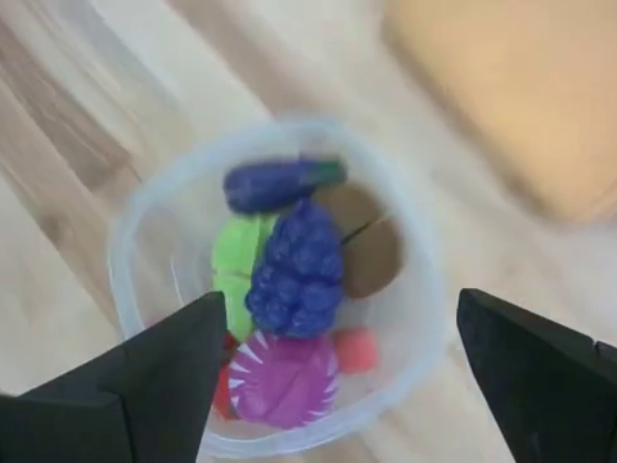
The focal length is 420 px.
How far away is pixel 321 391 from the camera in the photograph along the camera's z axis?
197mm

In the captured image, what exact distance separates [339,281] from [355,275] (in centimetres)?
2.4

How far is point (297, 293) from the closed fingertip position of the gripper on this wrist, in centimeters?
8.2

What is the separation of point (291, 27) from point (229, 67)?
2.00 inches

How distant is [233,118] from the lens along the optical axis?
284 millimetres

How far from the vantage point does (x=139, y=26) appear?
0.989 ft

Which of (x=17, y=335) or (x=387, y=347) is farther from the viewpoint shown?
(x=17, y=335)

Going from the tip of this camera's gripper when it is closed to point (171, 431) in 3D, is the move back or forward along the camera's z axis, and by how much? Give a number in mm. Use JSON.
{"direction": "back", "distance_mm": 36}

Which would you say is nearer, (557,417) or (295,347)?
(557,417)

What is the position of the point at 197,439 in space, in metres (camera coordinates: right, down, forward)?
(-0.023, 0.043, 0.086)

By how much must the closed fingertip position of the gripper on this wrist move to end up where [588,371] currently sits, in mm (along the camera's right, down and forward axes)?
(34, 2, -45)

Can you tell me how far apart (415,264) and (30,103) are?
0.296m

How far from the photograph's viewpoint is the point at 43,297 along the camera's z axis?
0.921 ft

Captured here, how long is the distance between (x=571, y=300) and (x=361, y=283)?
0.438 ft

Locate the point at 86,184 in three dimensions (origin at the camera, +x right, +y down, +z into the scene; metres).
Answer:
(-0.155, -0.033, 0.289)

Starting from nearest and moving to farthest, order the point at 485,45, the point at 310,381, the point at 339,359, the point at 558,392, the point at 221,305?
the point at 558,392
the point at 221,305
the point at 310,381
the point at 339,359
the point at 485,45

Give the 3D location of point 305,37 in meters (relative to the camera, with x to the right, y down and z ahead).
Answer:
(-0.002, -0.133, 0.288)

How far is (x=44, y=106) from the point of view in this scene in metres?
0.300

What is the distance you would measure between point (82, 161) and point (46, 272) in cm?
8.0

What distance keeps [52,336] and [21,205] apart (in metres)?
0.096

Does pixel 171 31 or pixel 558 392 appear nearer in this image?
pixel 558 392

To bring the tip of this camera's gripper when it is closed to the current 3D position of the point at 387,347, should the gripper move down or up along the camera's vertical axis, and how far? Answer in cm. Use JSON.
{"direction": "down", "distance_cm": 5.2}

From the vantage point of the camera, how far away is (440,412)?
0.247 m

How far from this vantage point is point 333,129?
277 mm

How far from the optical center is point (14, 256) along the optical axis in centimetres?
28.7

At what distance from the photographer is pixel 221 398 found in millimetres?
216

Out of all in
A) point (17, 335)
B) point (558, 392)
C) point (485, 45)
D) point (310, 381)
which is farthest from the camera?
point (17, 335)
